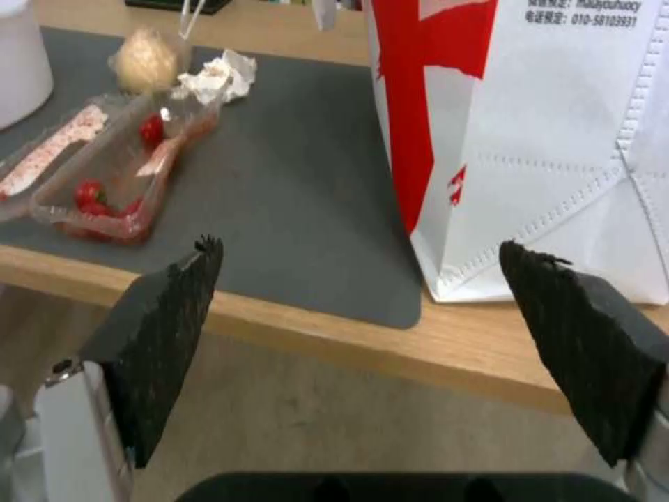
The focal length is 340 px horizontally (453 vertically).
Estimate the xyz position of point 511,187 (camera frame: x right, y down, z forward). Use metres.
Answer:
(0.122, -0.033, 0.234)

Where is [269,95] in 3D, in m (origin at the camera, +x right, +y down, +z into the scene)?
(-0.096, -0.169, 0.486)

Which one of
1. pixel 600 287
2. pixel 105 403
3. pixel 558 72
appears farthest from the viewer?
pixel 558 72

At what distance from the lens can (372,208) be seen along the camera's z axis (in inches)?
13.95

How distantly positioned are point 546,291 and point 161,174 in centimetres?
32.4

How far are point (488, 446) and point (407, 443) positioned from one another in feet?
0.784

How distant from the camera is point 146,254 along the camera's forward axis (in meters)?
0.306

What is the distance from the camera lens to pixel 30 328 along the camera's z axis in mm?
1129

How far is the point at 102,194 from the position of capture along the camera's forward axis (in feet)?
1.016

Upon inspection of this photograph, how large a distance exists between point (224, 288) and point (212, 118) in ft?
0.642

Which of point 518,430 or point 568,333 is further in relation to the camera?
point 518,430

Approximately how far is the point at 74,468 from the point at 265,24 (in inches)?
27.77

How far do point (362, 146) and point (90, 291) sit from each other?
306mm

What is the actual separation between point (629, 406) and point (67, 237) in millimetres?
398

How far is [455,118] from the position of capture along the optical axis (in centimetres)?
22.2

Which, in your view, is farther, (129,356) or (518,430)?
(518,430)

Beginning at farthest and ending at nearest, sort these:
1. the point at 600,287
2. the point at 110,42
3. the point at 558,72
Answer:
the point at 110,42, the point at 558,72, the point at 600,287

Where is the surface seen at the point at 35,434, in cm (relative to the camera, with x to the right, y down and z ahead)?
(-5.8, 2.6, 6.4)

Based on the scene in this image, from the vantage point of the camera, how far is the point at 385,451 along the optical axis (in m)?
0.950

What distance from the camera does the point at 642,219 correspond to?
23.8 centimetres

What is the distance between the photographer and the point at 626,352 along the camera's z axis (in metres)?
0.076

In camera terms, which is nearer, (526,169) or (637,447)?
(637,447)

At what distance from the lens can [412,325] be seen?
0.276 m
